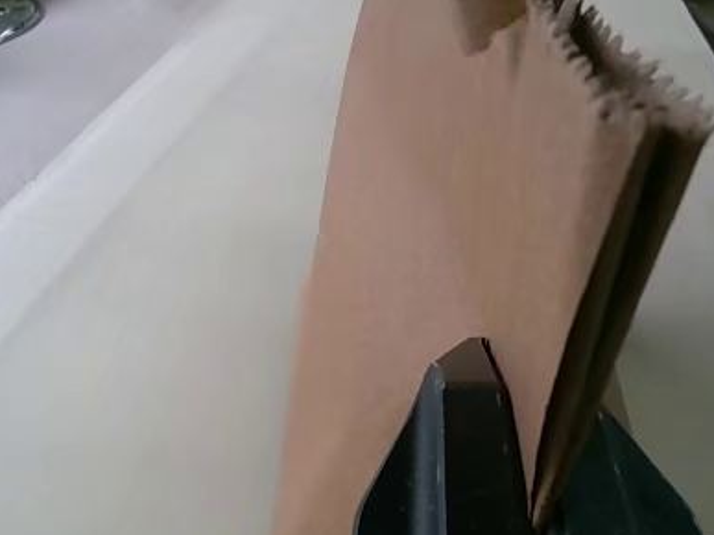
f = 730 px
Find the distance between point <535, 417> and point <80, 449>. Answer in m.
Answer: 0.200 metres
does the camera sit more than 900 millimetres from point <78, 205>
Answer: no
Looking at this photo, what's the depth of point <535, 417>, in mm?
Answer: 64 millimetres
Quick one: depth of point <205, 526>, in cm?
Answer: 20.4 centimetres
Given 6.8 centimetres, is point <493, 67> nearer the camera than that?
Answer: no
